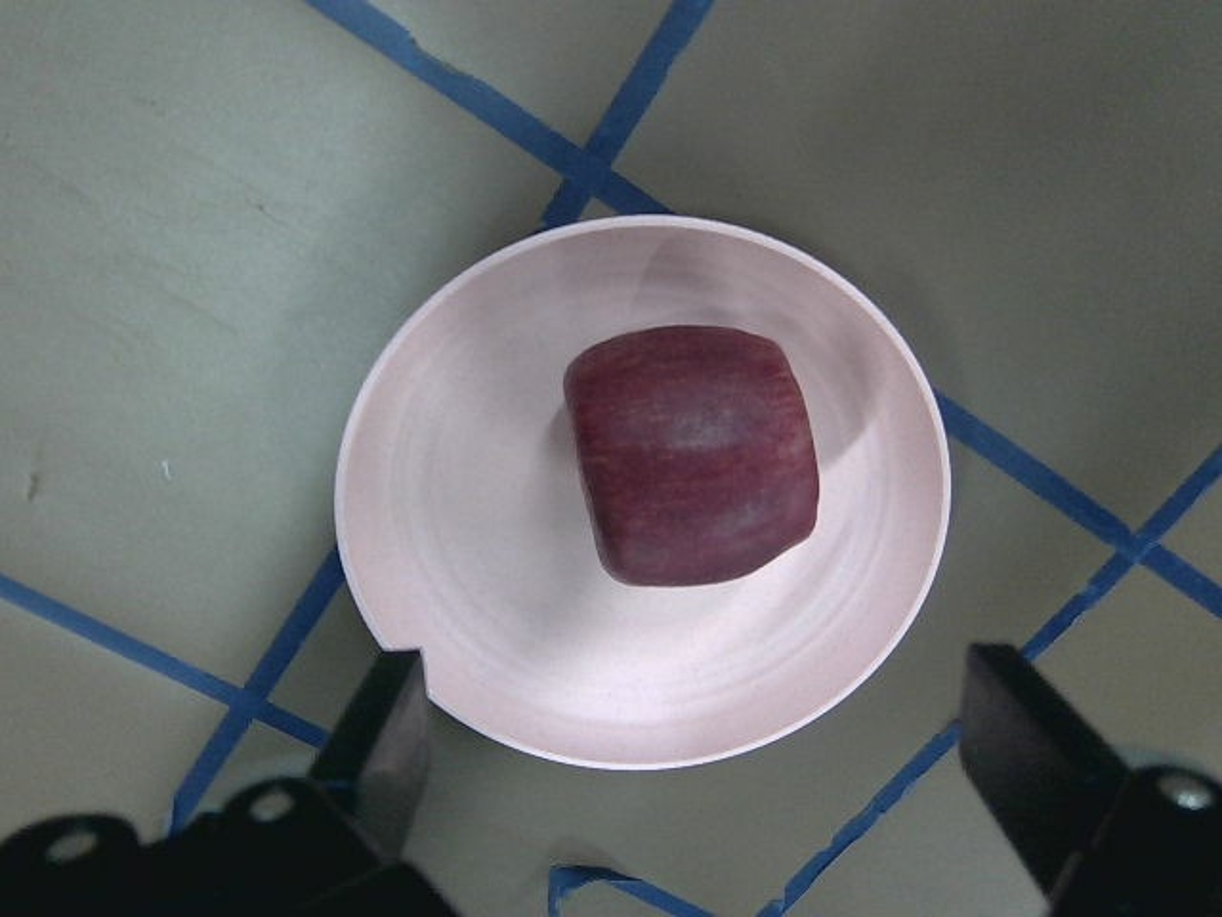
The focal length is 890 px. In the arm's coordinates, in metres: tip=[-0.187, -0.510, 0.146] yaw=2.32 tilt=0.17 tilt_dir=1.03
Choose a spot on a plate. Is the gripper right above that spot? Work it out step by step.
Plate: at (579, 667)
Where the gripper would land: (662, 493)
Error right in the picture ≈ -0.027 m
Error up in the picture ≈ -0.099 m
Picture right, in the arm's axes = (cos(yaw), sin(yaw)) = (cos(2.32), sin(2.32)) = (-0.681, 0.732)
Picture up, in the arm's axes = (-sin(yaw), cos(yaw)) = (-0.732, -0.681)
Move = error right × picture right + error up × picture up = -0.027 × (-0.681, 0.732) + (-0.099) × (-0.732, -0.681) = (0.091, 0.048) m
Target = tip + move = (-0.187, -0.510) + (0.091, 0.048) = (-0.096, -0.462) m
Distance to move = √(0.091² + 0.048²) = 0.103 m
Lined up (within 0.02 m)? 0.103 ≥ 0.02, so no
